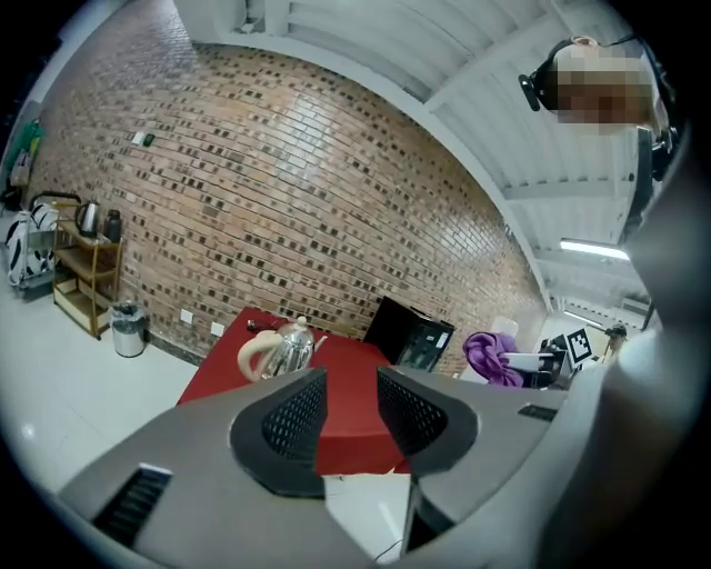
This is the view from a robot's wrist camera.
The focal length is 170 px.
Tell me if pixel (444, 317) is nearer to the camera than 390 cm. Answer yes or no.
Yes
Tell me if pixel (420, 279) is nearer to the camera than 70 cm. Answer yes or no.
No
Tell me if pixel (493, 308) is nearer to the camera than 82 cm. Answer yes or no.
No
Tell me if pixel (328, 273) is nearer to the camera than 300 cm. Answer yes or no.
Yes
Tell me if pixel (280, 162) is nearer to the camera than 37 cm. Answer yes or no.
No
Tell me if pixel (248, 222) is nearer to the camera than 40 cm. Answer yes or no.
No
